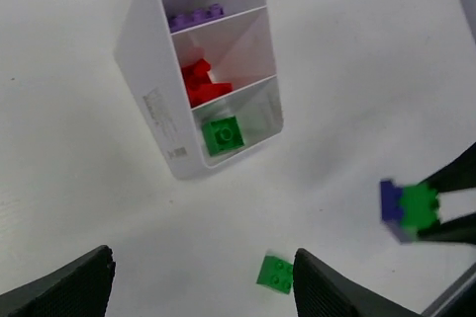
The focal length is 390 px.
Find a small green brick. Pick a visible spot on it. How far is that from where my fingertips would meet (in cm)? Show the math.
Where the fingertips would meet: pixel (200, 253), depth ≈ 14.9 cm
Small green brick: pixel (275, 274), depth ≈ 40.0 cm
Forward = object depth - fingertip depth = 40.0 - 14.9 = 25.1 cm
Right of the fingertips ≈ 6.7 cm
Down from the fingertips ≈ 5.1 cm
Total distance = √(forward² + right² + down²) = √(25.1² + 6.7² + 5.1²) = 26.5 cm
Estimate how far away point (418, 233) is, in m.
0.275
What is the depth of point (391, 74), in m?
0.534
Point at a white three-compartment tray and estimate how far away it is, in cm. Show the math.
Pixel: (236, 44)
Opposite edges: (126, 79), (273, 57)
Apparent size = √((273 - 126)² + (79 - 57)²) = 149 px
Physical size ≈ 13.4 cm
Depth = focal length · physical size / apparent size = 390 · 13.4 / 149 = 35.1 cm
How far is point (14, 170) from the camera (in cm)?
31.9
